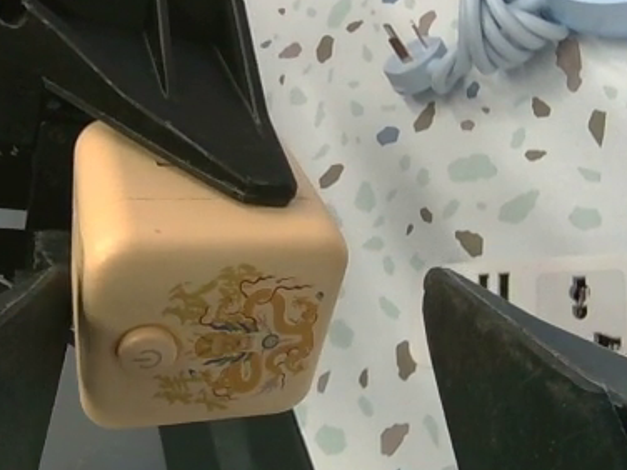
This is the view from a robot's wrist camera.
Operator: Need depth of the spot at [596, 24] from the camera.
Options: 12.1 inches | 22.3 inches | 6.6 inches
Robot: 12.1 inches
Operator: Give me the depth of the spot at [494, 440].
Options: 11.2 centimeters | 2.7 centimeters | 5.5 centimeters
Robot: 11.2 centimeters
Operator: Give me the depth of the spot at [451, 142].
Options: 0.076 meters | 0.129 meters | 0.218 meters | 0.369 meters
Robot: 0.369 meters
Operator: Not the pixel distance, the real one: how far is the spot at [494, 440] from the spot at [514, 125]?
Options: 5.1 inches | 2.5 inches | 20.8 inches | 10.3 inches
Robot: 10.3 inches
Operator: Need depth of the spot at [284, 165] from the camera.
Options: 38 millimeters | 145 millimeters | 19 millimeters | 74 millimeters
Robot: 145 millimeters
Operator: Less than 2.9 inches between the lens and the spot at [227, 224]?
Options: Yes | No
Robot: No
